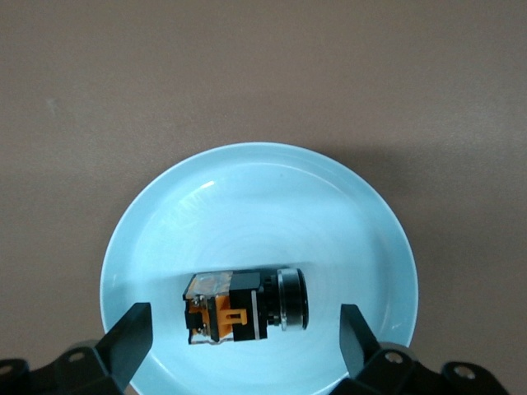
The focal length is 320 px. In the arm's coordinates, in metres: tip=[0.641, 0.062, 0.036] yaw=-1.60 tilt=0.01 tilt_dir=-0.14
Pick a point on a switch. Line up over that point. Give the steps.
Switch: pixel (245, 306)
Going straight down, the gripper lands at: (246, 320)
Offset right in the picture ~ 0.000 m
Offset up in the picture ~ 0.007 m
Picture right, in the arm's axes = (cos(yaw), sin(yaw)) = (cos(-1.60), sin(-1.60)) = (-0.029, -1.000)
Picture up, in the arm's axes = (-sin(yaw), cos(yaw)) = (1.000, -0.029)
Move = offset right * picture right + offset up * picture up = 0.000 * (-0.029, -1.000) + 0.007 * (1.000, -0.029) = (0.007, 0.000) m
New position = tip + move = (0.641, 0.062) + (0.007, 0.000) = (0.648, 0.062) m
Distance to move = sqrt(0.007**2 + 0.000**2) = 0.007 m
Already lined up (within 0.02 m)? 0.007 < 0.02, so yes
